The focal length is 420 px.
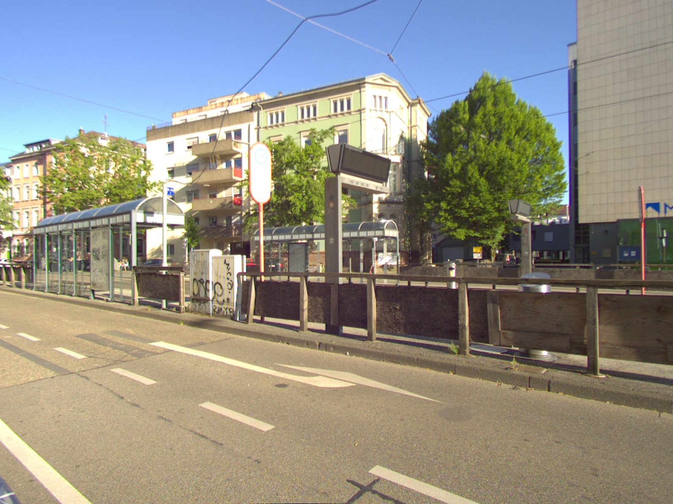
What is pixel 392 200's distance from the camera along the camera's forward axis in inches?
1394

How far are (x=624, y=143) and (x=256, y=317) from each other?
35417 mm

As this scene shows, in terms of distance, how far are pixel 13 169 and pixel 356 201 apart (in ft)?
175

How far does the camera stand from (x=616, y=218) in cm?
3388

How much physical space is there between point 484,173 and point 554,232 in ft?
144

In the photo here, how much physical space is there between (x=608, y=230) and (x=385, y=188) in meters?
33.1

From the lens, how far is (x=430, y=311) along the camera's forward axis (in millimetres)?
6014

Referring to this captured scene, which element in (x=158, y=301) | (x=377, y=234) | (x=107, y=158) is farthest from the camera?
(x=107, y=158)

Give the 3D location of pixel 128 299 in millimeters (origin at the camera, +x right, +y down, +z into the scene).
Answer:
(-6620, 1477, 12920)

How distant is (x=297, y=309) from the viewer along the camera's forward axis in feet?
24.5

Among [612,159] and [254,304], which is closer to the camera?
[254,304]

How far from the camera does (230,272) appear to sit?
859 centimetres

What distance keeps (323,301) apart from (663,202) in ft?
114

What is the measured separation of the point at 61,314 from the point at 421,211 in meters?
25.2

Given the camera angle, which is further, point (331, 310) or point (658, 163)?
point (658, 163)

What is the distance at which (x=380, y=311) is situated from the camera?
21.4 feet

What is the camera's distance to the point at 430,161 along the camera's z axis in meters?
33.8

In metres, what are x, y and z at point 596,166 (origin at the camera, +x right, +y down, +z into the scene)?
(20.38, -6.56, 34.69)

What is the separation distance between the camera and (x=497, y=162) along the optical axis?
28671 mm

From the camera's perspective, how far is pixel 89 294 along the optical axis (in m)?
14.5

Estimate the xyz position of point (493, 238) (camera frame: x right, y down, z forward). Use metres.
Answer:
(12.32, -1.05, 34.23)

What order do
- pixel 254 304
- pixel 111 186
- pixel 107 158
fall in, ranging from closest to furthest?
pixel 254 304
pixel 107 158
pixel 111 186

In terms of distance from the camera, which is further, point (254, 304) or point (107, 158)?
point (107, 158)
